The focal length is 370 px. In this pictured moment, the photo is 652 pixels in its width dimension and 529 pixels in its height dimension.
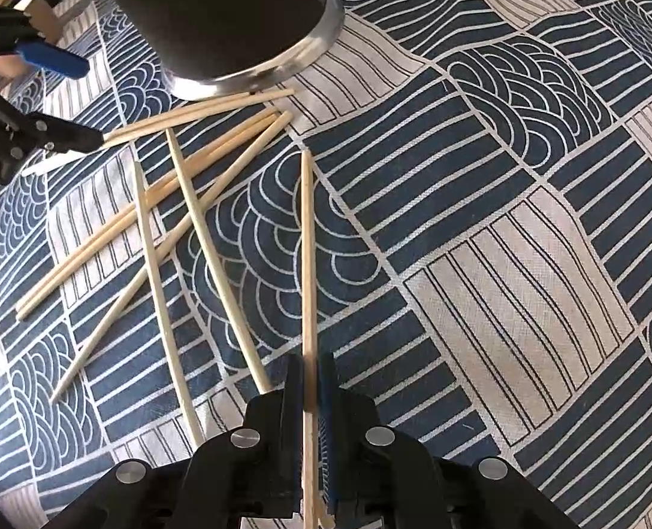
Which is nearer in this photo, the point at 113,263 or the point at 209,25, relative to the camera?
the point at 209,25

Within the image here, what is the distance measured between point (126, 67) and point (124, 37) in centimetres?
5.0

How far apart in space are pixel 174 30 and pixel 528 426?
0.736 feet

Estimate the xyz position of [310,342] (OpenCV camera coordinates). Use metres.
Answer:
(-0.005, 0.026, 0.120)

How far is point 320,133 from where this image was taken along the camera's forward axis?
0.158m

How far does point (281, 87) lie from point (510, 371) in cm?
16.7

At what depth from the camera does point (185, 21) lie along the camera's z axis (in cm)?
13.4

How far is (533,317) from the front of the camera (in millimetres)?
119

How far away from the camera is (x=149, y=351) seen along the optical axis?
5.72 inches

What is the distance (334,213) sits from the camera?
14.6 centimetres

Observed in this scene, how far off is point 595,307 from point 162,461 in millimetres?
188

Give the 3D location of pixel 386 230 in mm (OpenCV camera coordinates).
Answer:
(23, -13, 140)

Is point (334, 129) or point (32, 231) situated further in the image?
point (32, 231)

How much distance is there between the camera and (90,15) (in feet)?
0.894

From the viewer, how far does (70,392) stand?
0.149 m

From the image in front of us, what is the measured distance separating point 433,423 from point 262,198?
0.113 metres

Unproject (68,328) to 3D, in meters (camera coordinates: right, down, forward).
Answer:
(-0.136, 0.034, 0.159)

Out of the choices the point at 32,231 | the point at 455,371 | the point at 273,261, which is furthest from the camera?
the point at 32,231

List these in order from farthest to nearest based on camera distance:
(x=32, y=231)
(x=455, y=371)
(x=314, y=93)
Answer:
(x=32, y=231)
(x=314, y=93)
(x=455, y=371)

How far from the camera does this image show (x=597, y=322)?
0.368 feet

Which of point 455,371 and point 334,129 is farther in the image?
point 334,129

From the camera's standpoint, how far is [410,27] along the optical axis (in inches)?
6.67
